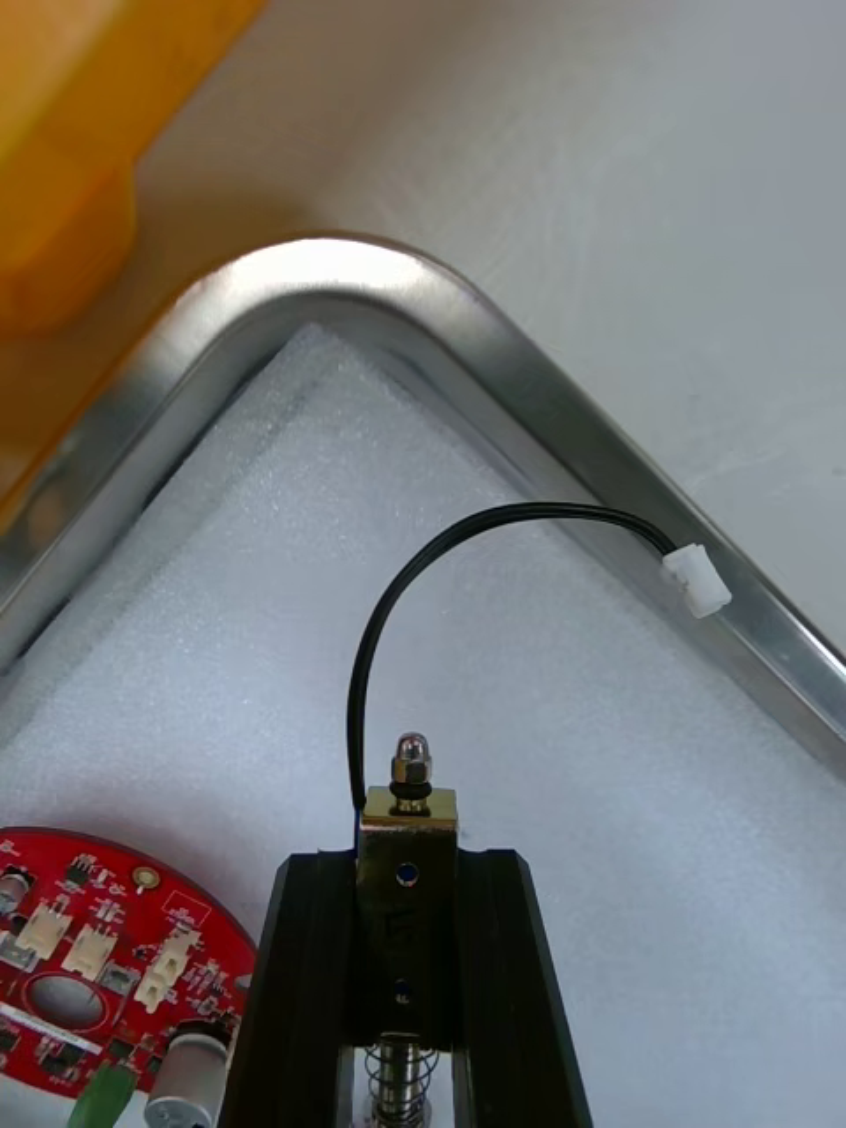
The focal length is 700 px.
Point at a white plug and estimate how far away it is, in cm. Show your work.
Pixel: (700, 586)
Edge pixels: (678, 550), (713, 611)
Size in the image = √((713 − 678)² + (611 − 550)²) = 70 px
Physical size ≈ 1.3 cm
Distance = focal length × physical size ÷ size in the image = 700 × 1.3 ÷ 70 = 13.0 cm
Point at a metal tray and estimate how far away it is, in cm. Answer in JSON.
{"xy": [427, 326], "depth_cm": 11.9}
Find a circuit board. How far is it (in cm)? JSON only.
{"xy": [87, 954], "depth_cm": 15.9}
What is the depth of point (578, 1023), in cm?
18.4
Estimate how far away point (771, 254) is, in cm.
14.7
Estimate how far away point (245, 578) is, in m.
0.15
